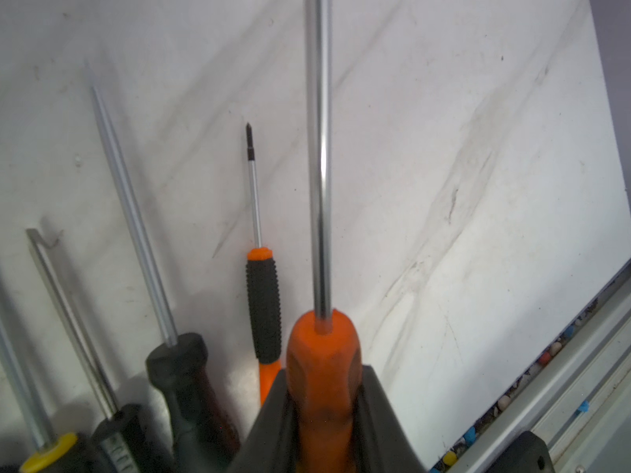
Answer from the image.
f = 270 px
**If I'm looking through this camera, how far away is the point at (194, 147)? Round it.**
approx. 4in

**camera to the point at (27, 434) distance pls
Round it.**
approx. 4in

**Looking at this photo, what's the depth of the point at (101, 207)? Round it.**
approx. 4in

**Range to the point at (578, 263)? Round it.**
approx. 8in

